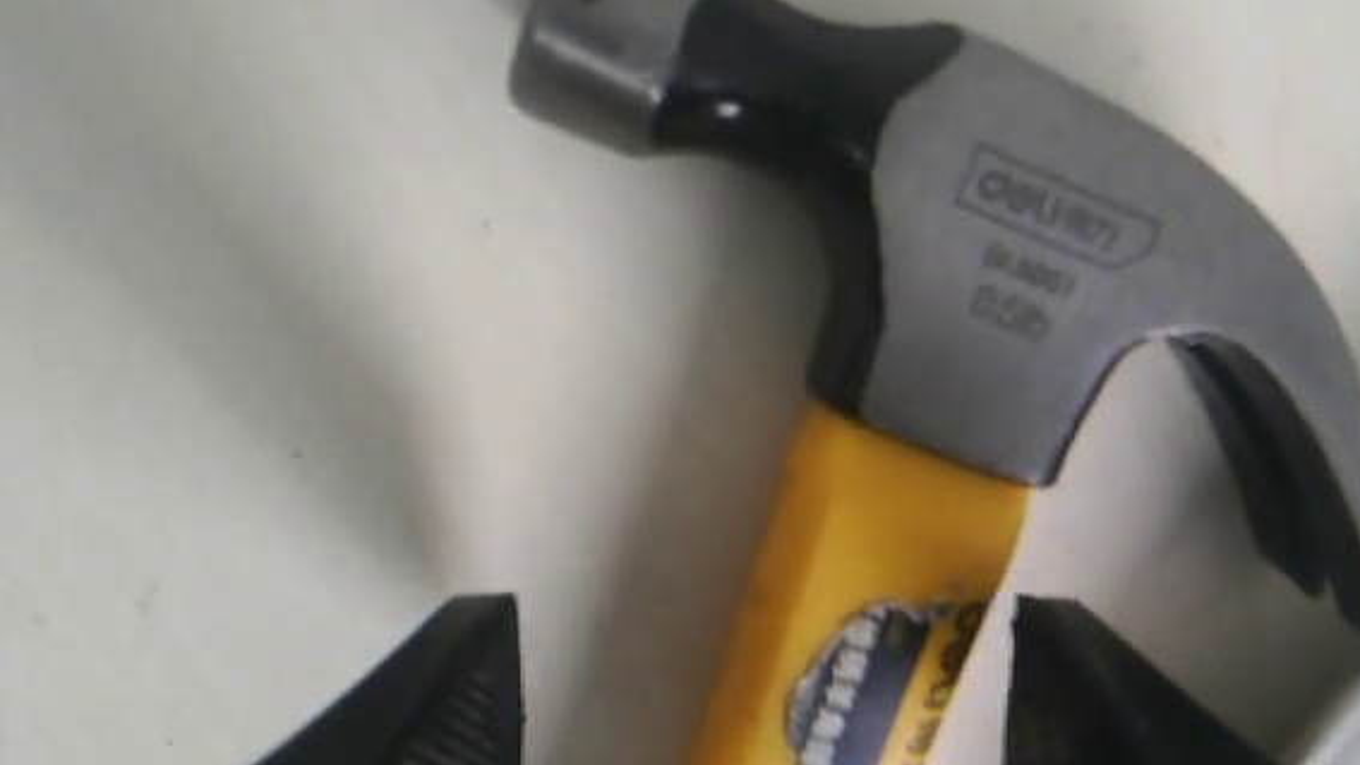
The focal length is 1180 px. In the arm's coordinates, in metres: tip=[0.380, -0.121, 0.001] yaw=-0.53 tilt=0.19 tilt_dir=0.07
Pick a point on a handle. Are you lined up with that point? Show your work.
Handle: at (888, 550)
Spot straight below the gripper: (778, 676)
Error right in the picture ≈ 0.011 m
Error up in the picture ≈ 0.013 m
Picture right, in the arm's axes = (cos(yaw), sin(yaw)) = (cos(-0.53), sin(-0.53)) = (0.863, -0.506)
Picture up, in the arm's axes = (-sin(yaw), cos(yaw)) = (0.506, 0.863)
Move = error right × picture right + error up × picture up = 0.011 × (0.863, -0.506) + 0.013 × (0.506, 0.863) = (0.016, 0.006) m
Goal = tip + move = (0.380, -0.121) + (0.016, 0.006) = (0.396, -0.115) m
Distance to move = √(0.016² + 0.006²) = 0.017 m
Lined up (within 0.02 m)? 0.017 < 0.02, so yes
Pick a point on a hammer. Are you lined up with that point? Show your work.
Hammer: at (1020, 233)
Spot straight below the gripper: (778, 676)
Error right in the picture ≈ 0.023 m
Error up in the picture ≈ 0.045 m
Picture right, in the arm's axes = (cos(yaw), sin(yaw)) = (cos(-0.53), sin(-0.53)) = (0.863, -0.506)
Picture up, in the arm's axes = (-sin(yaw), cos(yaw)) = (0.506, 0.863)
Move = error right × picture right + error up × picture up = 0.023 × (0.863, -0.506) + 0.045 × (0.506, 0.863) = (0.043, 0.027) m
Goal = tip + move = (0.380, -0.121) + (0.043, 0.027) = (0.423, -0.094) m
Distance to move = √(0.043² + 0.027²) = 0.051 m
Lined up (within 0.02 m)? 0.051 ≥ 0.02, so no
